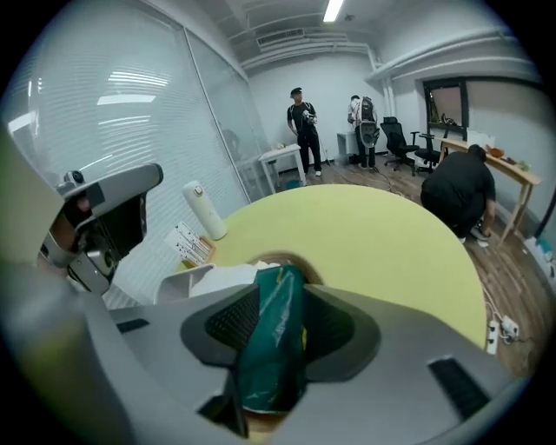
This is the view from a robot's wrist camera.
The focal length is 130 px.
Between pixel (171, 126) and pixel (361, 139), the one that comes first in depth is pixel (171, 126).
Given pixel (373, 282) and pixel (209, 114), the farther one from the lens is pixel (209, 114).
The camera sees pixel (260, 122) at a depth of 2.31 metres.
Compared with pixel (357, 135), pixel (278, 164) is farther from the lens by 1.16 metres.
